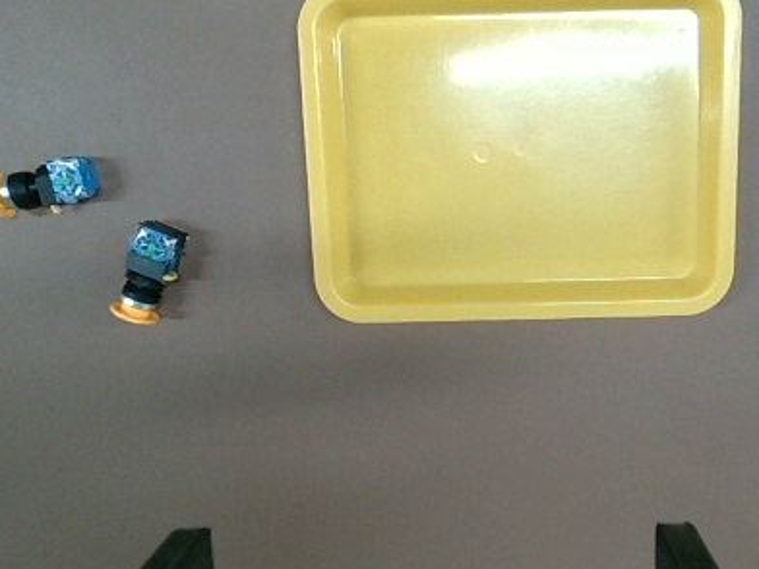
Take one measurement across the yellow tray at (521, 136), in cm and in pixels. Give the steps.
Real size ~ 32.9 cm
Edges: (306, 152), (735, 140)
Apparent size = sqrt((735 - 306)**2 + (152 - 140)**2) = 429 px
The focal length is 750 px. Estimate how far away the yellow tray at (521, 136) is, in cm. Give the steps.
Depth = focal length * real size / apparent size = 750 * 32.9 / 429 = 57.5 cm
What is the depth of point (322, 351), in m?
0.635
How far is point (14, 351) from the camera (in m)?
0.641
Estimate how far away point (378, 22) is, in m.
0.583
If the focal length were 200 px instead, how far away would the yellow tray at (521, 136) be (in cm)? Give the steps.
Depth = focal length * real size / apparent size = 200 * 32.9 / 429 = 15.3 cm
